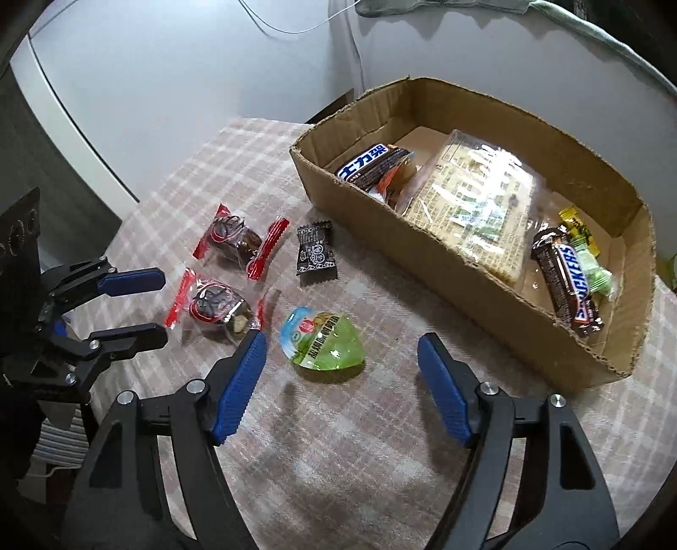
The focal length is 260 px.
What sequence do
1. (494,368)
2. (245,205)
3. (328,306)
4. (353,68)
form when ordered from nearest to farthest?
(494,368)
(328,306)
(245,205)
(353,68)

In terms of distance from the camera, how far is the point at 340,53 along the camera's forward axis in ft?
1.67

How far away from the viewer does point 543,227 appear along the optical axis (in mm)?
161

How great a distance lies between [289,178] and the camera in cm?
24.6

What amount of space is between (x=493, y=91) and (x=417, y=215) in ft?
1.75

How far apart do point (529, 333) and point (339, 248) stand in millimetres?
140

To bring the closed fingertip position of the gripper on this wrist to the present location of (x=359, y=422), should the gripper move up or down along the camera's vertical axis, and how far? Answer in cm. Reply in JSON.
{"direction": "down", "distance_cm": 5.4}

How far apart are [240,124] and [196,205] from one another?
178mm

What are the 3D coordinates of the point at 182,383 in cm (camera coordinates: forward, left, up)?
(16.0, 12.2, -9.0)

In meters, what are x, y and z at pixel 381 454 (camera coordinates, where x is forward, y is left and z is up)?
(0.119, -0.024, -0.107)

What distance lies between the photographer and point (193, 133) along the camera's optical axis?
0.35 metres

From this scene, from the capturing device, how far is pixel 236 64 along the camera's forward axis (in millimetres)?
339

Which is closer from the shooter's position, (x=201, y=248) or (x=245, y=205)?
(x=201, y=248)

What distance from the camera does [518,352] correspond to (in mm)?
124

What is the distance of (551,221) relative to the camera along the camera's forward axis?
0.16 metres

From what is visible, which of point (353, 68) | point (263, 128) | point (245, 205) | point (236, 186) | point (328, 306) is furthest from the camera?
point (353, 68)

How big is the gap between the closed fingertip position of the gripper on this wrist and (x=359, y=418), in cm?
5.2

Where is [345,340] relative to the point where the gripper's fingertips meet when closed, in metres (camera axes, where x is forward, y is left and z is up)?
(0.015, -0.002, -0.005)

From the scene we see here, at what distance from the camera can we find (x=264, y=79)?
15.93 inches

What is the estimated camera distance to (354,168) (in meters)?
0.19

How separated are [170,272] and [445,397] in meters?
0.25

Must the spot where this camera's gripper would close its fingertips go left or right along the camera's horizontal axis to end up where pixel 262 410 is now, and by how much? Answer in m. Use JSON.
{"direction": "left", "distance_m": 0.050}

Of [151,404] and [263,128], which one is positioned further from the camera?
[263,128]

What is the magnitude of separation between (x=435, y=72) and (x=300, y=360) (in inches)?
25.56

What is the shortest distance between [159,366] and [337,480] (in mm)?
166

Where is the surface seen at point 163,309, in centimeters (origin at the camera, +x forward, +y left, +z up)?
(19.8, 16.1, -3.8)
